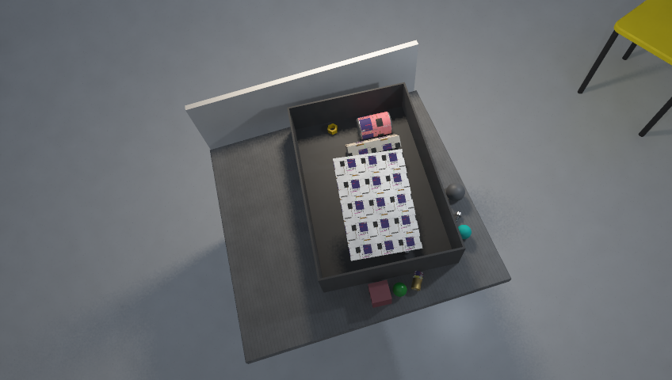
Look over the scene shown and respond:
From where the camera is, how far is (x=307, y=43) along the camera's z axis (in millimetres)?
2759

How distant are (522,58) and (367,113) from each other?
1513 millimetres

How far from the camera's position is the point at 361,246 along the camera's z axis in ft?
3.92

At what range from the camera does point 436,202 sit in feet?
4.33

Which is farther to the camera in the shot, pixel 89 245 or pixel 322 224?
pixel 89 245

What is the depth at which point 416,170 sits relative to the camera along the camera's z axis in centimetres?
138.6

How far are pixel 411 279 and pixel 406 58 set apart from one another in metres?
0.74

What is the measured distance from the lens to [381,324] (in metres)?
1.89

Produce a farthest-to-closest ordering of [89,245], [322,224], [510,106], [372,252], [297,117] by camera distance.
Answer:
[510,106], [89,245], [297,117], [322,224], [372,252]

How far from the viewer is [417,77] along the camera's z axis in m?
2.53

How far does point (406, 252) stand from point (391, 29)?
1933 mm

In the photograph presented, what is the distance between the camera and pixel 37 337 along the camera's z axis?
2.01 m

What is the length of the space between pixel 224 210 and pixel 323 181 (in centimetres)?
33.6

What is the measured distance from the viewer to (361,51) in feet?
8.78

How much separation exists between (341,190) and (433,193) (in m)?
0.31

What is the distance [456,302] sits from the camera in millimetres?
1902

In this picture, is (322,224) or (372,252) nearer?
(372,252)

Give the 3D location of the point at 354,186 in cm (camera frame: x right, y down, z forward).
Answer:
(5.4, -1.0, 122.5)

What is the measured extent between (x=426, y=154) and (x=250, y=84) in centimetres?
164.8

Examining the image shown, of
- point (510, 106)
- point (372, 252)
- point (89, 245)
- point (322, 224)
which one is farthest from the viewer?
point (510, 106)

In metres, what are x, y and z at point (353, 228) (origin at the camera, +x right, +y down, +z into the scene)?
(0.050, 0.108, 1.202)

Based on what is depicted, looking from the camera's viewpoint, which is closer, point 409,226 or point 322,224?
point 409,226

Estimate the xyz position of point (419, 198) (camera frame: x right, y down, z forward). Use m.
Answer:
(0.263, 0.026, 1.338)
